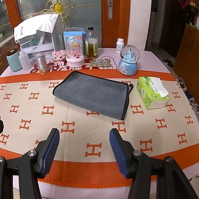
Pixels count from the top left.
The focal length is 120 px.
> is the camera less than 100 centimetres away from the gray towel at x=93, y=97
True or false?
true
